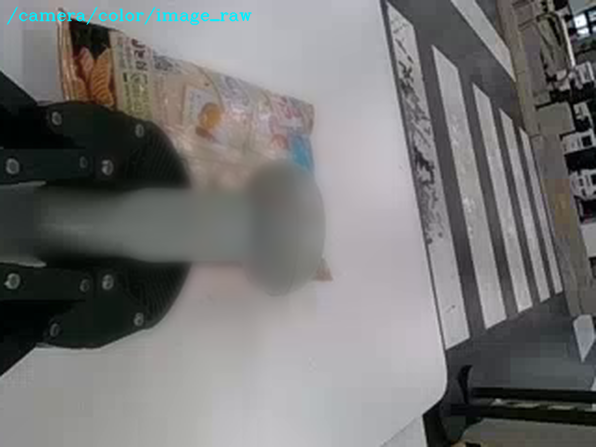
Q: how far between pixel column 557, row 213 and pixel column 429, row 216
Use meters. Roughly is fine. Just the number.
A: 4.6
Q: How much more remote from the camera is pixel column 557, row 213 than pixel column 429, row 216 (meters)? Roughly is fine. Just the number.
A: 3.4
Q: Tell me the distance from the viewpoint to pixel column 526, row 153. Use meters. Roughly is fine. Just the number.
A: 5.3
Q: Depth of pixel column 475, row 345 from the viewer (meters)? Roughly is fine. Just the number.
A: 2.6
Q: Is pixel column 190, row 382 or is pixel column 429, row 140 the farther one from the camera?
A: pixel column 429, row 140
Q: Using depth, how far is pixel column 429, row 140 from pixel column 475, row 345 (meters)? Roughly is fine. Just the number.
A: 1.4
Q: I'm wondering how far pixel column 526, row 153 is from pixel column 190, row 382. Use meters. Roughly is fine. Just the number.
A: 6.0
